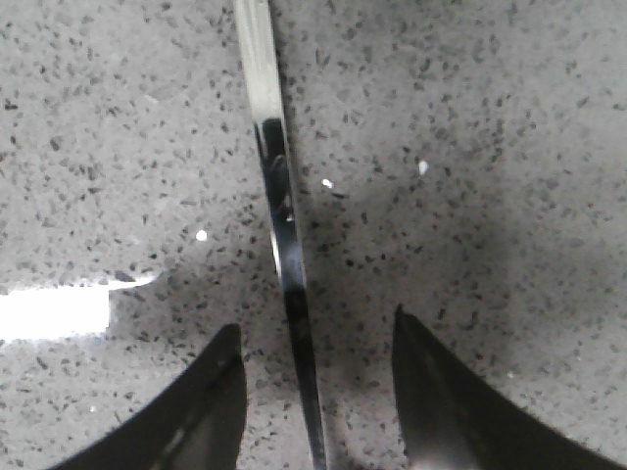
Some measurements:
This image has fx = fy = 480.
### Distance from camera to pixel 153,133: does it exceed 30 cm? Reply YES or NO.
NO.

### Please tell me the depth of pixel 101,357 as seen from the camera. [centimetres]
13.4

### how far away is pixel 153,20 from the camera in this shot
[centimetres]
12.4

